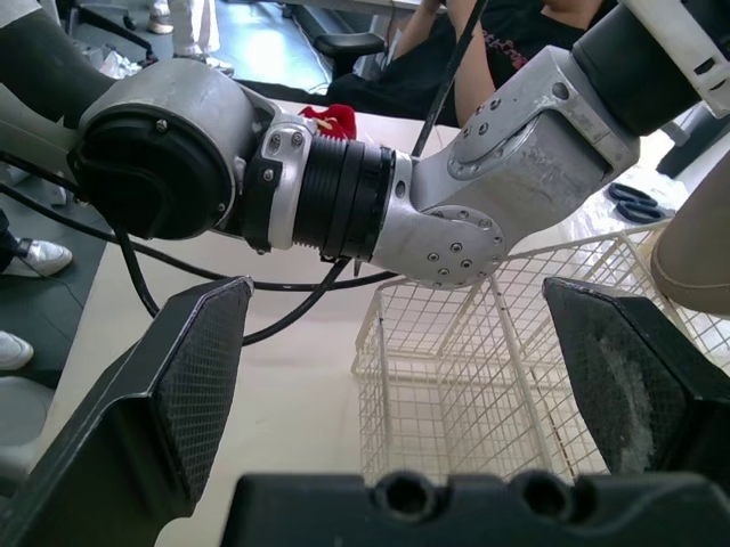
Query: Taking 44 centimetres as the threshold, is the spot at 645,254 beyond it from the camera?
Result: Nope
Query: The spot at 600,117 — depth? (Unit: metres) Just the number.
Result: 0.164
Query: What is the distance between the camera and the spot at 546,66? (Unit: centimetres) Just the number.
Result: 16.9
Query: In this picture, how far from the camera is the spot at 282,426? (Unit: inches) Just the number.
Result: 13.0
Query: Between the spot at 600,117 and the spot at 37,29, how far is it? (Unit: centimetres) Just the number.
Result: 22.7
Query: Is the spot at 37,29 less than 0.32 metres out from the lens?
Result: Yep
